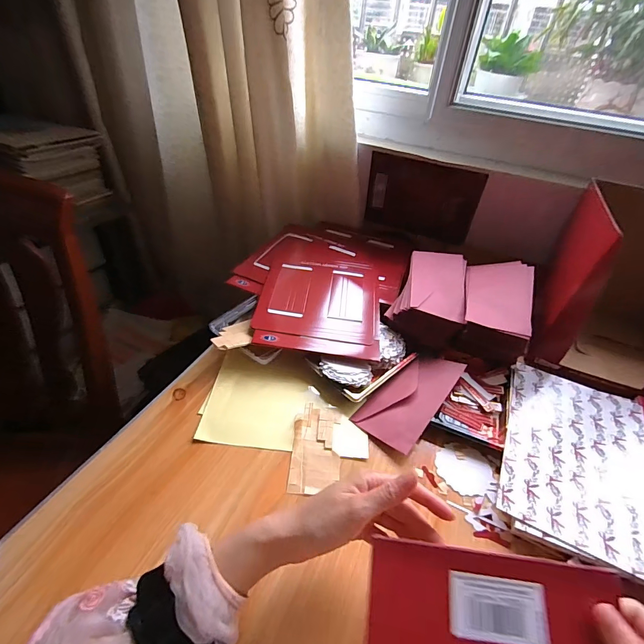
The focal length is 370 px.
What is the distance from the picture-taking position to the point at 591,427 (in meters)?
0.502

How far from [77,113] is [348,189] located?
820 mm

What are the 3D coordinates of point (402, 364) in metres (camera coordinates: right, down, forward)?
(0.124, 0.065, 0.570)

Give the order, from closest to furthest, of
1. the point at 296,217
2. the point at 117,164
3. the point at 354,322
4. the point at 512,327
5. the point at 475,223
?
the point at 512,327 → the point at 354,322 → the point at 475,223 → the point at 296,217 → the point at 117,164

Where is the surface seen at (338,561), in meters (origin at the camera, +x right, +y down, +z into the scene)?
(0.016, 0.243, 0.372)

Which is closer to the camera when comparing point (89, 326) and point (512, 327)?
point (512, 327)

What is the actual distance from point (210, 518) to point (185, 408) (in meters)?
0.156

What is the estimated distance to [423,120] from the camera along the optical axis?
0.752 m

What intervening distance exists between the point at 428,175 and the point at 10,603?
0.859 meters

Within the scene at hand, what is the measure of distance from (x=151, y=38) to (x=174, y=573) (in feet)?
3.058

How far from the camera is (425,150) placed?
776 millimetres

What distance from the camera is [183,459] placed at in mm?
447

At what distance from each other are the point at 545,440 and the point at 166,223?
1.057 meters

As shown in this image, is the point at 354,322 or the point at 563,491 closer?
the point at 563,491

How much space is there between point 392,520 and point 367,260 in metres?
0.509

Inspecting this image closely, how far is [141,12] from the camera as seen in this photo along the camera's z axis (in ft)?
2.383

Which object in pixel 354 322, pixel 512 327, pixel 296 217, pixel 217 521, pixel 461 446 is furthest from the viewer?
pixel 296 217

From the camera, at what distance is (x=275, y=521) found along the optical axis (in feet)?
1.020

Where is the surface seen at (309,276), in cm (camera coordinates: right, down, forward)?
(-2.3, -8.4, 68.5)

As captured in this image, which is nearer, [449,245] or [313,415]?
[313,415]

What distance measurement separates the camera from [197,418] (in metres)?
0.491

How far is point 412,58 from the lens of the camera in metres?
1.125

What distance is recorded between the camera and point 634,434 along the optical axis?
19.60 inches
